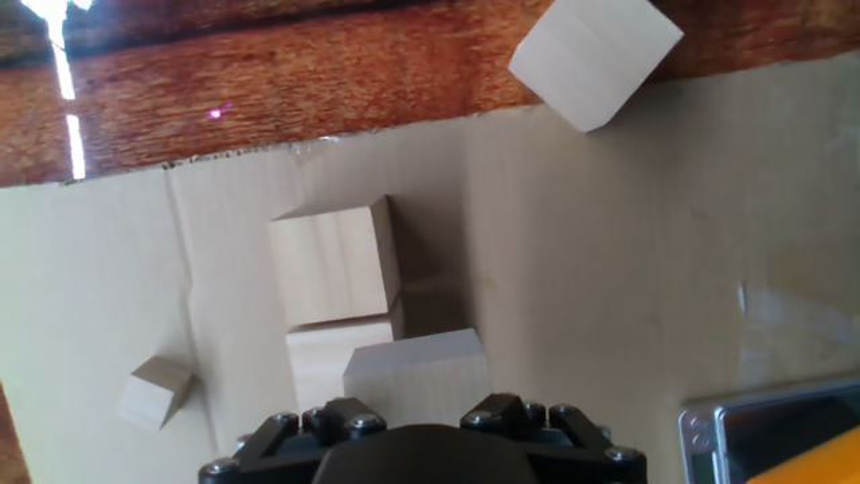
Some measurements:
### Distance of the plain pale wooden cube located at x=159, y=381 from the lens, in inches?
15.2

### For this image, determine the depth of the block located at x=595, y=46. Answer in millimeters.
310

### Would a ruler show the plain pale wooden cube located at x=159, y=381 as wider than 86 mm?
no

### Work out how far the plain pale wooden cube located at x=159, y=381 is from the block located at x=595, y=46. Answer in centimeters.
32.8

